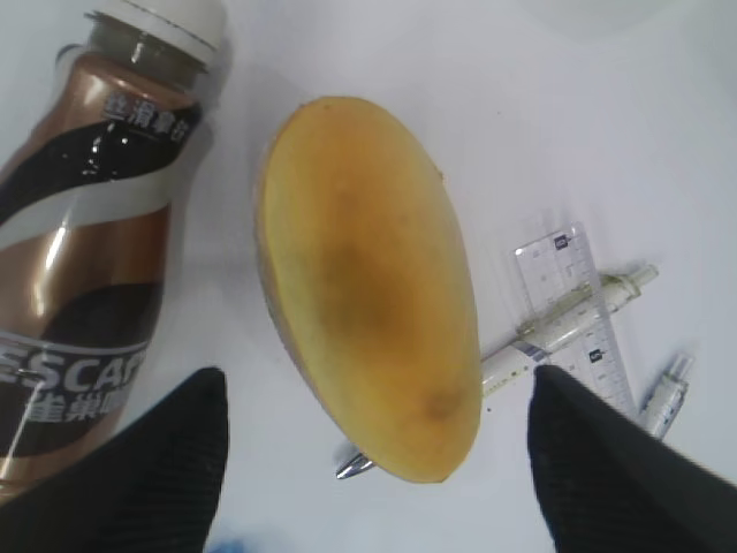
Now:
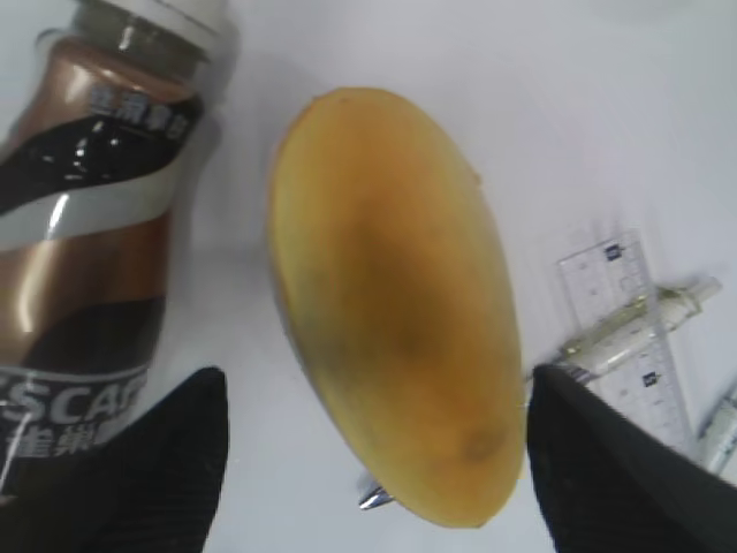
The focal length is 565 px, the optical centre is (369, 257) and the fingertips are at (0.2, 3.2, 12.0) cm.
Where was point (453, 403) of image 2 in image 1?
[417, 369]
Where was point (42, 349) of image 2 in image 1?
[56, 324]
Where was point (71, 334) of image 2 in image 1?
[83, 312]
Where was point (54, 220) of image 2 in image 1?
[70, 211]
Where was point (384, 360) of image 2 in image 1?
[358, 332]
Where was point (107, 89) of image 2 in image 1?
[122, 97]
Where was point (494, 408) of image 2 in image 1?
[453, 372]
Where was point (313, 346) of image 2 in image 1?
[297, 321]
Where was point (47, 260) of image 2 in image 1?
[62, 247]
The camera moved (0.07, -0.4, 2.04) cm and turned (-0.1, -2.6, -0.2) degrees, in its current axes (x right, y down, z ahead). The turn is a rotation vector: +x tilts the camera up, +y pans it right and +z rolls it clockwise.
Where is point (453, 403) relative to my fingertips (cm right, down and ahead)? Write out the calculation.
Same point in image 1: (417, 369)
Lens distortion: small
With the camera's turn undone = (417, 369) rotated by (0.1, 2.6, 0.2) degrees = (443, 369)
Parallax in y = 369 - 403 = -34 px
Pixels from centre = 369 - 257 = 112 px
Depth = (focal length * move down - pixels from centre * move ahead) / parallax = (565 * (-0.4) - 112 * 2.04) / (-34) = (-226 - 228.48) / (-34) = -454.48 / (-34) = 13.4 cm
Right of the camera = (x - centre x) * depth / focal length = (453 - 369) * 13.4 / 565 = 2.0 cm
Down from the camera = (y - centre y) * depth / focal length = (403 - 257) * 13.4 / 565 = 3.5 cm
From the fingertips = (right, down, depth) - fingertips = (2.0, 3.5, 13.4) - (0.2, 3.2, 12.0) = (1.8, 0.3, 1.4) cm
Between the fingers? maybe
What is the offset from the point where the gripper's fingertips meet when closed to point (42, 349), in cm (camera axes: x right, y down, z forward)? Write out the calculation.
Same point in image 1: (56, 324)
Lens distortion: small
With the camera's turn undone = (56, 324) rotated by (0.1, 2.6, 0.2) degrees = (89, 320)
Parallax in x = 89 - 42 = 47 px
Pixels from centre = 89 - 369 = -280 px
Depth = (focal length * move right - pixels from centre * move ahead) / parallax = (565 * 0.07 - (-280) * 2.04) / 47 = (39.55 - (-571.2)) / 47 = 610.75 / 47 = 13.0 cm
Right of the camera = (x - centre x) * depth / focal length = (42 - 369) * 13.0 / 565 = -7.5 cm
Down from the camera = (y - centre y) * depth / focal length = (349 - 257) * 13.0 / 565 = 2.1 cm
From the fingertips = (right, down, depth) - fingertips = (-7.5, 2.1, 13.0) - (0.2, 3.2, 12.0) = (-7.7, -1.1, 1.0) cm
Between the fingers? no
